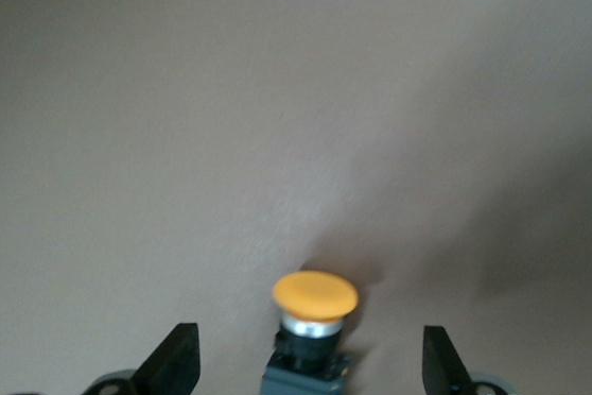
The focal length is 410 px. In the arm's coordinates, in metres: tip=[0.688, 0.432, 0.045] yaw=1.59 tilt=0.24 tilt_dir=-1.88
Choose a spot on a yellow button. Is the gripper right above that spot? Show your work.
Yellow button: at (313, 295)
Where the gripper would land: (325, 322)
Offset right in the image: about -0.007 m
Offset up in the image: about 0.011 m
Image right, in the arm's axes = (cos(yaw), sin(yaw)) = (cos(1.59), sin(1.59)) = (-0.019, 1.000)
Image up, in the arm's axes = (-sin(yaw), cos(yaw)) = (-1.000, -0.019)
Move = offset right * image right + offset up * image up = -0.007 * (-0.019, 1.000) + 0.011 * (-1.000, -0.019) = (-0.011, -0.007) m
Goal = tip + move = (0.688, 0.432) + (-0.011, -0.007) = (0.677, 0.425) m
Distance to move = sqrt((-0.011)^2 + (-0.007)^2) = 0.013 m
Lined up (within 0.02 m)? 0.013 < 0.02, so yes
